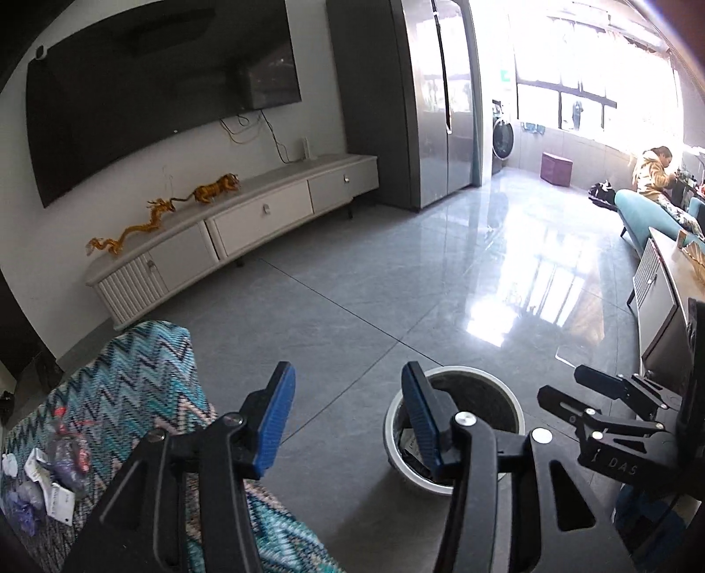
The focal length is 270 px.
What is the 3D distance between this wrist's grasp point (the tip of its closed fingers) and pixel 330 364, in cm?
75.0

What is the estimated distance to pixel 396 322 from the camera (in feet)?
3.174

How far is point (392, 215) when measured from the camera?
174.1 cm

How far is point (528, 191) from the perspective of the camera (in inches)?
82.02

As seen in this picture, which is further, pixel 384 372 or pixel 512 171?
pixel 512 171

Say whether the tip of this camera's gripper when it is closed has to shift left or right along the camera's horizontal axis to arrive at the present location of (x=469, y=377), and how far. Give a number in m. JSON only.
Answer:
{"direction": "right", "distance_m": 0.235}

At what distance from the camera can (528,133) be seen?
2455 mm

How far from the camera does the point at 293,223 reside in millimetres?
1453

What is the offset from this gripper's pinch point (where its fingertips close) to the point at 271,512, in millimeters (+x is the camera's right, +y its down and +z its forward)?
(-66, 151, 41)

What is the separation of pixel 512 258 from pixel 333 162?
3.796 feet

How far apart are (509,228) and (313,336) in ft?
4.570

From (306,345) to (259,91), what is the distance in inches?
54.85

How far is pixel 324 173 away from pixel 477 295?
3.476ft

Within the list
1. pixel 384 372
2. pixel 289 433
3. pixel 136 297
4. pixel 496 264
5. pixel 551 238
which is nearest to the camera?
pixel 289 433

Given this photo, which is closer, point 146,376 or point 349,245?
point 146,376

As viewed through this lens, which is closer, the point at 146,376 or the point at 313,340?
the point at 146,376

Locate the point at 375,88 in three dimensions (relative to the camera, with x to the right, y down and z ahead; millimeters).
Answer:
(172, -1335, 1347)

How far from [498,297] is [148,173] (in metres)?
1.727

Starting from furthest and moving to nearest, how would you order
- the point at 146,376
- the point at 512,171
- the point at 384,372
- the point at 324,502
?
the point at 512,171 > the point at 384,372 > the point at 324,502 > the point at 146,376

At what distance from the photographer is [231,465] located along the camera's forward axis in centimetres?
6.1

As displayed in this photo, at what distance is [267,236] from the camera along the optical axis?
1372 mm

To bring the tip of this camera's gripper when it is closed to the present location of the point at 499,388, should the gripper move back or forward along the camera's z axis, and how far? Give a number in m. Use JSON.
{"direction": "forward", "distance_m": 0.299}

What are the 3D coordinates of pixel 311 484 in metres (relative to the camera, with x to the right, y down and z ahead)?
(-0.092, 0.464, 0.550)

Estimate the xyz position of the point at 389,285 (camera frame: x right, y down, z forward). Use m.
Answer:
(0.173, -0.051, 1.146)

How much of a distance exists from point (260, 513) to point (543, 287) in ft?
4.270

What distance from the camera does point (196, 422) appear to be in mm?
231

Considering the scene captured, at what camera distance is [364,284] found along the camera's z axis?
1.166 meters
